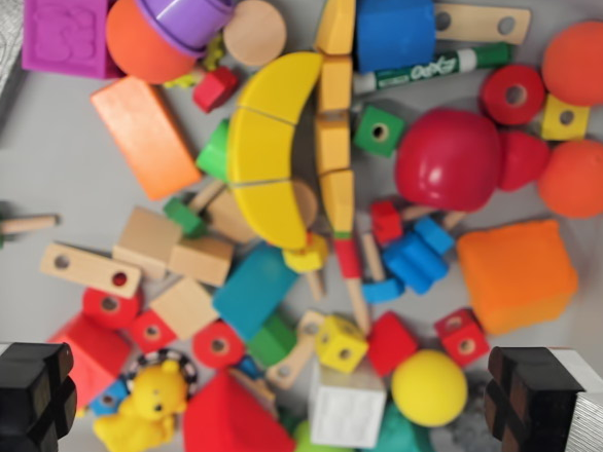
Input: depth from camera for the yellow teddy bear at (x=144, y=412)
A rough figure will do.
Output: 0.44 m
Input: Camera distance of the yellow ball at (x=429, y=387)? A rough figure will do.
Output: 0.42 m
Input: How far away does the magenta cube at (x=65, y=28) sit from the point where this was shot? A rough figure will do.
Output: 0.34 m
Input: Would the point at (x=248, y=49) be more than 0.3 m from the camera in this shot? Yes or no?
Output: yes
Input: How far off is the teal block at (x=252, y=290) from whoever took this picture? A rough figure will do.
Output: 0.42 m
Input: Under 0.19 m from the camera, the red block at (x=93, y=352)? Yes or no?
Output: no
